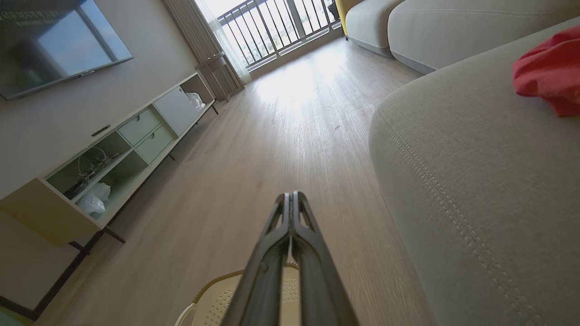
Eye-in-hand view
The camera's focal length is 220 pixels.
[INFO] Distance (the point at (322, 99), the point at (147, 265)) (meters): 1.33
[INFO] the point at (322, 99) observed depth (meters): 1.52
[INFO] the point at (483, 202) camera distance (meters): 0.20
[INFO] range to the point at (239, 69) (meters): 3.14
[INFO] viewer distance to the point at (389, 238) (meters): 0.57
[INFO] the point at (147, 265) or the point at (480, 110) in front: point at (480, 110)
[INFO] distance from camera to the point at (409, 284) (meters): 0.47
